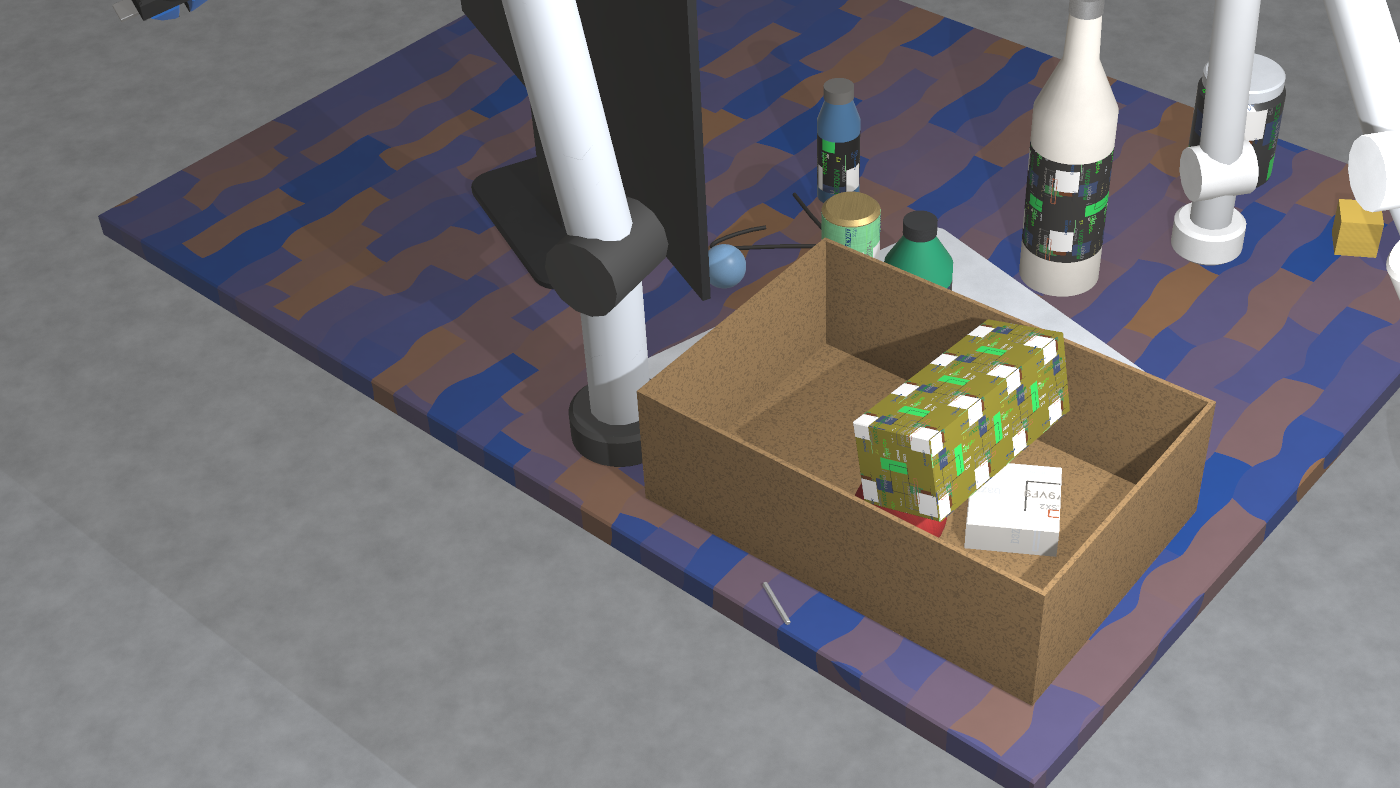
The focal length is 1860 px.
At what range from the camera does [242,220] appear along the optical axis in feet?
6.343

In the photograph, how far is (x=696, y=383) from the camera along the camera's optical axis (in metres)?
1.573

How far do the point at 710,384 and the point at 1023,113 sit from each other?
62.7cm

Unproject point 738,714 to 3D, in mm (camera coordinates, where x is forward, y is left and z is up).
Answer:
(2587, -53, -445)

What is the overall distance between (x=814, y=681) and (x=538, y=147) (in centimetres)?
105.3

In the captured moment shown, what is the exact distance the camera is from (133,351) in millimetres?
3260

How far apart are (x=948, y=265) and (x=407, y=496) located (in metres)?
1.503

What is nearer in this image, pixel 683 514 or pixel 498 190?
pixel 683 514

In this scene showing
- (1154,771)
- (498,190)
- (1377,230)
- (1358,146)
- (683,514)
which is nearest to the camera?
(1358,146)

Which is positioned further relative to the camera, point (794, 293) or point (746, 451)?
point (794, 293)

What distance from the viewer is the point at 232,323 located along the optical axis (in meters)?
3.309

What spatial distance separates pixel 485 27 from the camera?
1.998 m

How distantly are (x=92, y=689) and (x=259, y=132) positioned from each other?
101.4cm

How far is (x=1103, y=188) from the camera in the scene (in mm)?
1712

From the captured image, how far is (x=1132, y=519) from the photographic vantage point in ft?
4.647

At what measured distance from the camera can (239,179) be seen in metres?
1.992

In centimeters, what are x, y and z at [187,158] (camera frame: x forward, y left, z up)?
(372.4, 102.4, 47.0)
